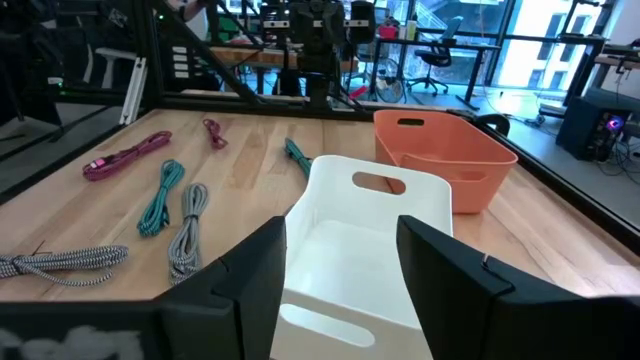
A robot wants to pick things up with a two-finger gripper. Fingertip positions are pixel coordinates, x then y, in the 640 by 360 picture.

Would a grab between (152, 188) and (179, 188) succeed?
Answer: Yes

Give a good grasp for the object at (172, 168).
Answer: [[150, 195], [178, 193]]

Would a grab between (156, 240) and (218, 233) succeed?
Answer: Yes

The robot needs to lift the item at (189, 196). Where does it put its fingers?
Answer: [[174, 223], [208, 220]]

